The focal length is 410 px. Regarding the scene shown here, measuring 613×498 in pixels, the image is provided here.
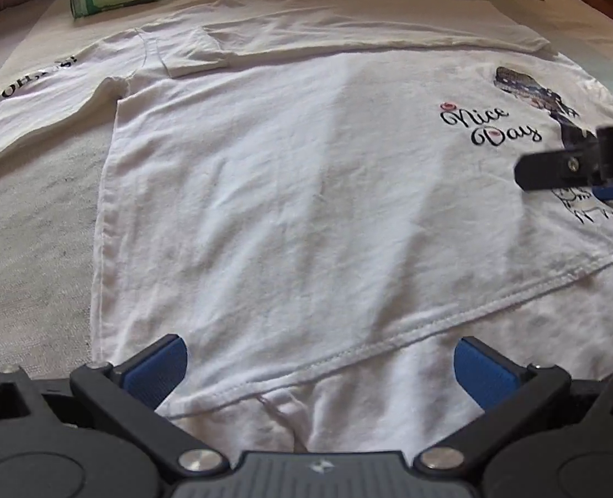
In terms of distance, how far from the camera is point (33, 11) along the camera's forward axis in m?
0.524

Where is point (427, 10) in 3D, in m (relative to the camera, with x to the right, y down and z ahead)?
(0.144, -0.288, 0.422)

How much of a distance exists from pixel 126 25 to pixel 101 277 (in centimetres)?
38.5

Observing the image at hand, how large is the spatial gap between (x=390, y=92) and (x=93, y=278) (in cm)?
23.8

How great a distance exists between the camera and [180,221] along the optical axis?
0.209 metres

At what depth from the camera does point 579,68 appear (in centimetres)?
34.6

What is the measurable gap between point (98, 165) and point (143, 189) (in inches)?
1.95

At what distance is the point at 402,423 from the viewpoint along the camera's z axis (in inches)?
5.65

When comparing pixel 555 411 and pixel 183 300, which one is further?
pixel 183 300

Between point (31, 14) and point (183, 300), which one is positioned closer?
point (183, 300)

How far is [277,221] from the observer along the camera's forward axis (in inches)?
8.12

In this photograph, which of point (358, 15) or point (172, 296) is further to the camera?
point (358, 15)

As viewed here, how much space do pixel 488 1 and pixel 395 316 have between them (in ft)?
1.779

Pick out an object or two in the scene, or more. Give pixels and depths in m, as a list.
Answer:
- white long-sleeved shirt (303, 178): 0.224 m

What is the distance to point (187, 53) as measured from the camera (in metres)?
0.333

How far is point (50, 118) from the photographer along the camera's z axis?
0.283m

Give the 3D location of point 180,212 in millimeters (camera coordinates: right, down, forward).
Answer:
(-67, -19, 213)

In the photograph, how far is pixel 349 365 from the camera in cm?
16.0
